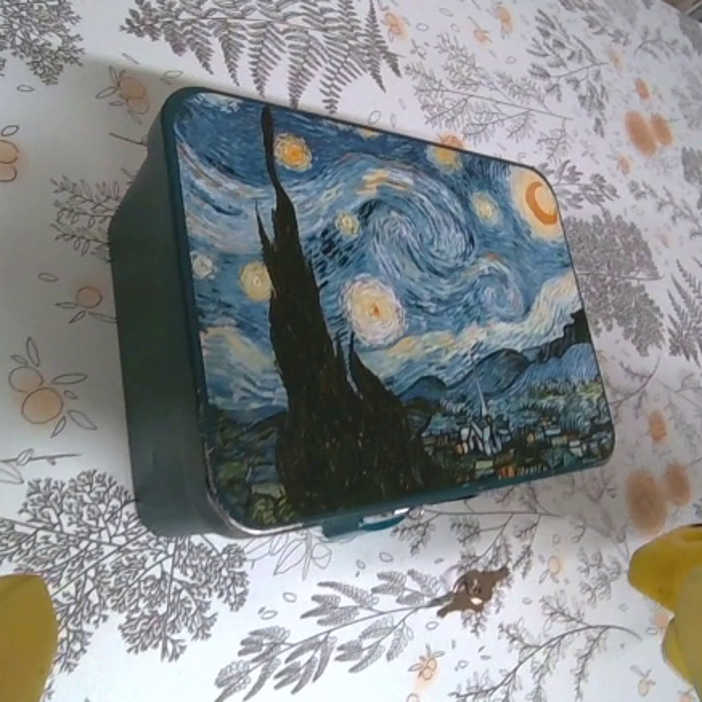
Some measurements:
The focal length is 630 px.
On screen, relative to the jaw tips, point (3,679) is lower.
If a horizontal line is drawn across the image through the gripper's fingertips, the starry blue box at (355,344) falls above it.
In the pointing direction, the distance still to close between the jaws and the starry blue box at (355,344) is 4 inches.
